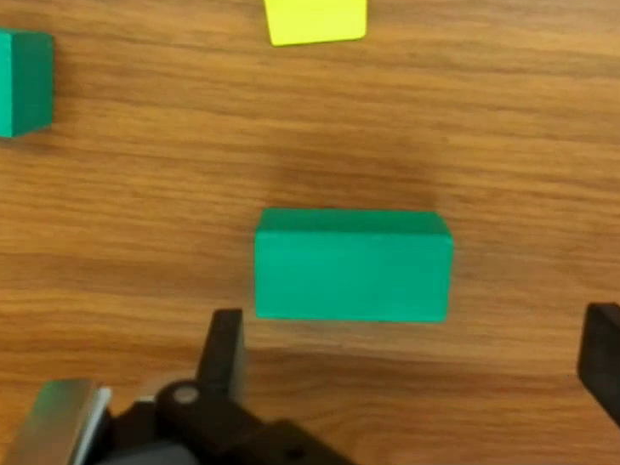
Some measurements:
camera depth of pixel (465, 169) = 21 cm
distance from camera to pixel (198, 320) = 23 cm
pixel (475, 276) distance from lens = 22 cm
